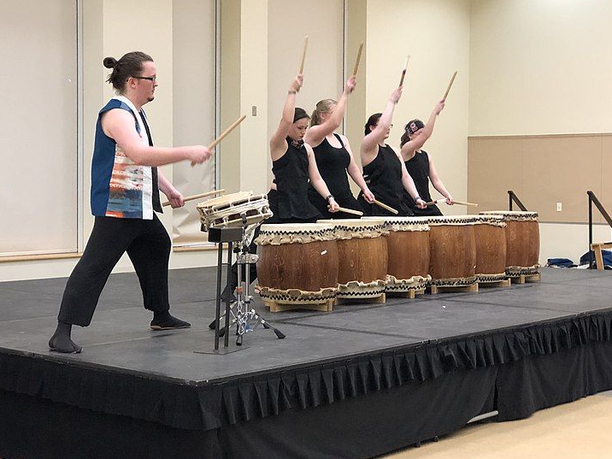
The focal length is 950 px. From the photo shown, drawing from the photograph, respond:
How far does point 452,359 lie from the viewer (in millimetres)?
4230

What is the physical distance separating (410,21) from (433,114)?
4.23 m

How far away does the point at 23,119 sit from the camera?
25.9ft

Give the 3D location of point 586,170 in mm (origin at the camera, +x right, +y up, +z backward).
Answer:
(3330, 700, -11246)

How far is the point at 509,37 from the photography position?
11830 millimetres

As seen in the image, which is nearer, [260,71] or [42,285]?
[42,285]

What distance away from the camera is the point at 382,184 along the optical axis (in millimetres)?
6964

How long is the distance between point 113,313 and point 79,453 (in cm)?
149

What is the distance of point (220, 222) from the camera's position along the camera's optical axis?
13.3 feet

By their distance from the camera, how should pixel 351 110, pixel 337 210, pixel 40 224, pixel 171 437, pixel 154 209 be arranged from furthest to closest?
pixel 351 110 → pixel 40 224 → pixel 337 210 → pixel 154 209 → pixel 171 437

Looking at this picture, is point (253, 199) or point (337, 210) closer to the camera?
point (253, 199)

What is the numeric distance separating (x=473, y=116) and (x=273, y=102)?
3294 millimetres

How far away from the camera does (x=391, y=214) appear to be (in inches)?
271

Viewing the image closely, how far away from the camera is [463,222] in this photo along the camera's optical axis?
621cm

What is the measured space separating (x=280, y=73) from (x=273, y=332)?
614cm

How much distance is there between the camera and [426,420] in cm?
424

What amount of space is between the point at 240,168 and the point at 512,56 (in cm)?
432

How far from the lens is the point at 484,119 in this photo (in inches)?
476

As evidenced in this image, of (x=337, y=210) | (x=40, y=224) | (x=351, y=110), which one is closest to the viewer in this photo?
(x=337, y=210)

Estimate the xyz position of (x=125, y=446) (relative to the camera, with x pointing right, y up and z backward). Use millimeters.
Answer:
(-676, -812, -3550)

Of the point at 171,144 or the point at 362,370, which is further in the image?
the point at 171,144

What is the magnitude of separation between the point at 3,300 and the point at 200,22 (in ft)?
14.3

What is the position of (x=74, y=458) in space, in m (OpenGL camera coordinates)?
(-0.91, -0.90, -3.72)
